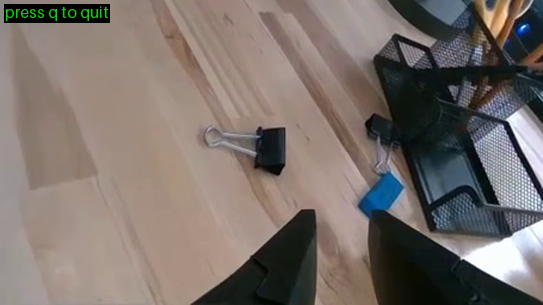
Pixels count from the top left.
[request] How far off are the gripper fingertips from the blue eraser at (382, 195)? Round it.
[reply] I'd put it at 20 cm.
